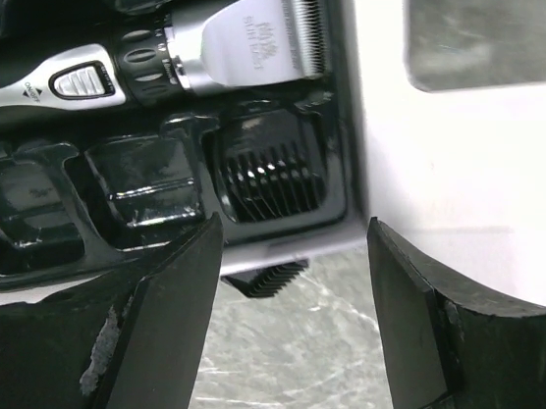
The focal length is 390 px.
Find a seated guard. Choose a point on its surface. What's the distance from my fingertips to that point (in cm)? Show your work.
Where the fingertips would meet: pixel (293, 229), depth ~ 14.9 cm
Seated guard: pixel (272, 178), depth ~ 18.1 cm
Forward = object depth - fingertip depth = 18.1 - 14.9 = 3.2 cm
Right of the fingertips ~ -1.1 cm
Down from the fingertips ~ -2.0 cm
Distance = sqrt(forward**2 + right**2 + down**2) = sqrt(3.2**2 + (-1.1)**2 + (-2.0)**2) = 3.9 cm
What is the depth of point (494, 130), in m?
0.15
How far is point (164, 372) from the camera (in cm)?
9.0
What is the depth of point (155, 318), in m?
0.09
